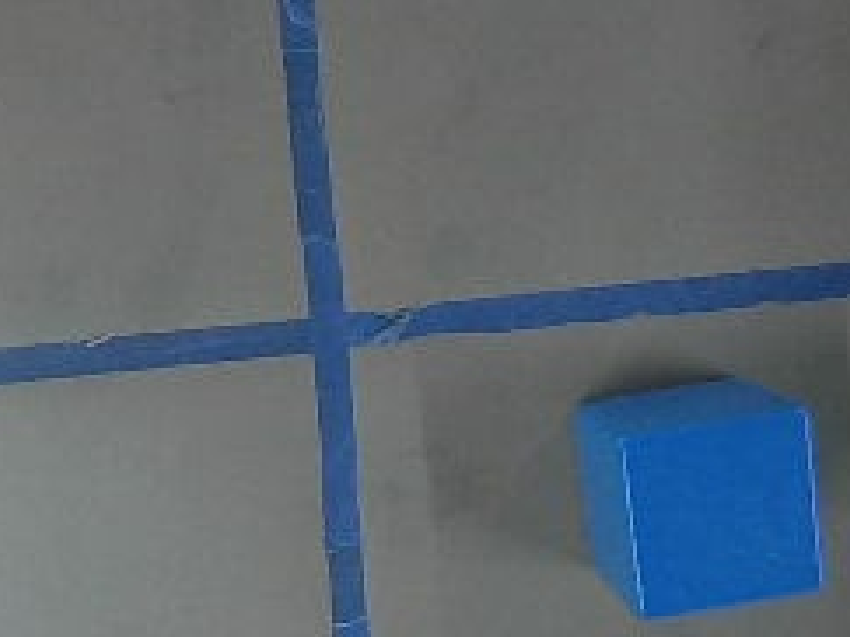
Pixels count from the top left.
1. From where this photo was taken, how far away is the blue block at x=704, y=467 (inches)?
I'd say 16.1 inches.
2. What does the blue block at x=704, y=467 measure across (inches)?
2.3 inches wide.
